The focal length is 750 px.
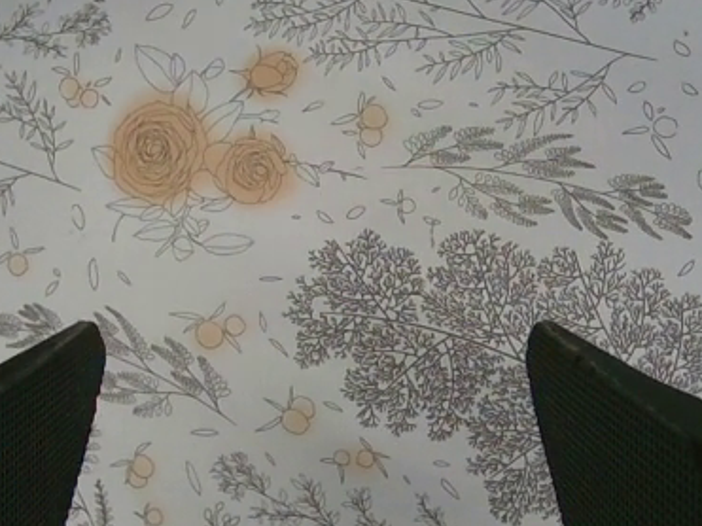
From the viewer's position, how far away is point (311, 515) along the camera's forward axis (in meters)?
0.29

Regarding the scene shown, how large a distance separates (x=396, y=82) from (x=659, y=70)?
96mm

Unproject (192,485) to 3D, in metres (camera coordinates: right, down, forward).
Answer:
(-0.063, 0.088, 0.293)

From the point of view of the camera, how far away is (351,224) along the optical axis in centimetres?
28.7

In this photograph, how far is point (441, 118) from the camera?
0.927 feet

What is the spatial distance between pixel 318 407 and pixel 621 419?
192 mm

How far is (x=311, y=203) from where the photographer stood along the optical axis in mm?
289

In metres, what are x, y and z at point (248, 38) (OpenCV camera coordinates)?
(-0.041, -0.090, 0.294)

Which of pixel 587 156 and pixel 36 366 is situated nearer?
pixel 36 366

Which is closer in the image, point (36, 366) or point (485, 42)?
point (36, 366)

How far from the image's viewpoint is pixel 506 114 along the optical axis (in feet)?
0.92

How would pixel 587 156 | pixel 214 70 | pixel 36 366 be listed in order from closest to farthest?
1. pixel 36 366
2. pixel 587 156
3. pixel 214 70

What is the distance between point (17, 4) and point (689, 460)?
1.039 ft

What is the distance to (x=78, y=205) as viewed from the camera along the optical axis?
11.91 inches

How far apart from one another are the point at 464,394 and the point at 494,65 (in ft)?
0.41

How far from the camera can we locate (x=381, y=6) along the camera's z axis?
11.29 inches

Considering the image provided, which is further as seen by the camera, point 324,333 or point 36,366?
point 324,333

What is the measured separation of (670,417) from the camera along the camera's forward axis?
96 mm

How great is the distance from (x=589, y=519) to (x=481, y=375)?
0.528 feet

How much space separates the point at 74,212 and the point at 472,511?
19.6 centimetres

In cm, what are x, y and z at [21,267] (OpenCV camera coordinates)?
(-13.8, 0.2, 30.5)

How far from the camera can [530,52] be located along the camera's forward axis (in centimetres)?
27.9

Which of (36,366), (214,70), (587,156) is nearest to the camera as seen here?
(36,366)
